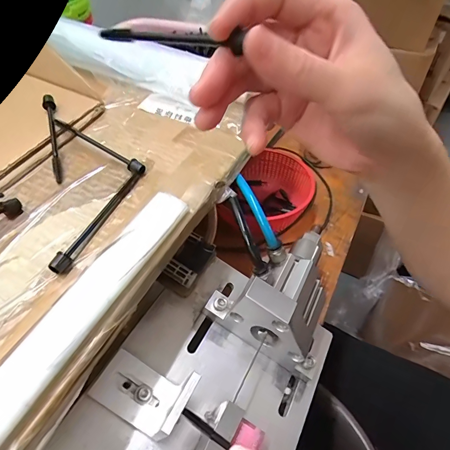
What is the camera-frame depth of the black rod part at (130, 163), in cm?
29.4
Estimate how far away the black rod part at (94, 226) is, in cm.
24.6
